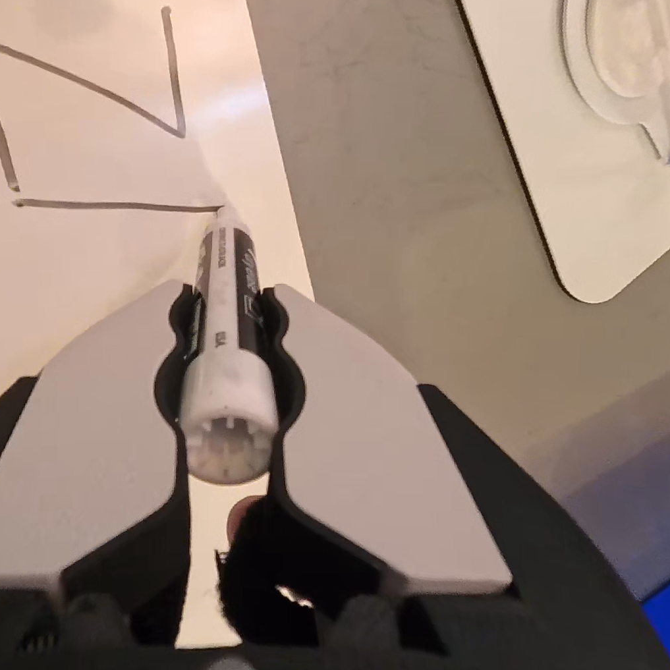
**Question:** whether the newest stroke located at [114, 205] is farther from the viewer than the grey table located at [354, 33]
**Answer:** No

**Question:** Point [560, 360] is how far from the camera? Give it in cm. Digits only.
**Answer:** 29.5

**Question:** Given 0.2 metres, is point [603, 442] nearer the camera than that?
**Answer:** No

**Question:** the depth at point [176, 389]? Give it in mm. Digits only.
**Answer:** 100

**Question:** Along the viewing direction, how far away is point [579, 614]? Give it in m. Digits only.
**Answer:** 0.068

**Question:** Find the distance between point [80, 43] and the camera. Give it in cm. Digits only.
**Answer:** 15.3

